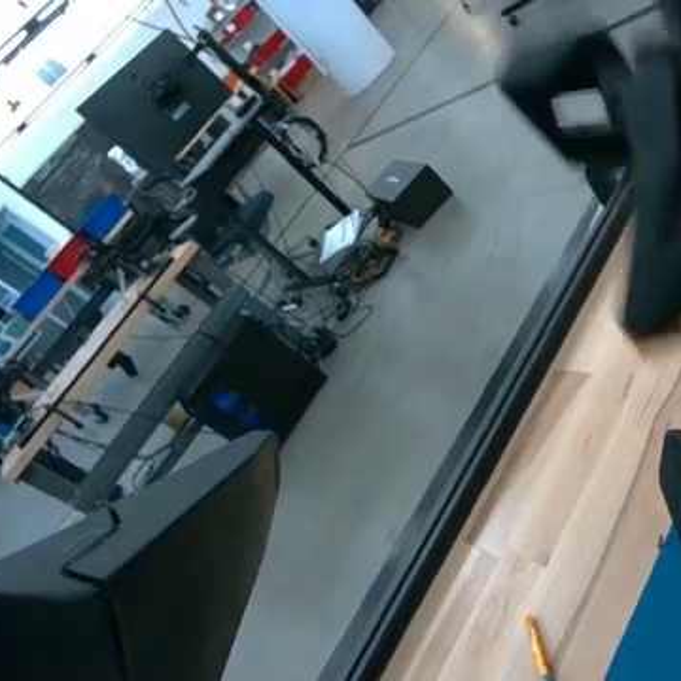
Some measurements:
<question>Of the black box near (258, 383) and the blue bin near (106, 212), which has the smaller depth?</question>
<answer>The black box.</answer>
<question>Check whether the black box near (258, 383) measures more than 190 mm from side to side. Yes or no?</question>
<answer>Yes.</answer>
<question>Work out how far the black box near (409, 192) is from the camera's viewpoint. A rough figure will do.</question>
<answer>3267 mm.</answer>
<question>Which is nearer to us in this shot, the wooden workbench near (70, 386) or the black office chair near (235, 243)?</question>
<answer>The wooden workbench.</answer>
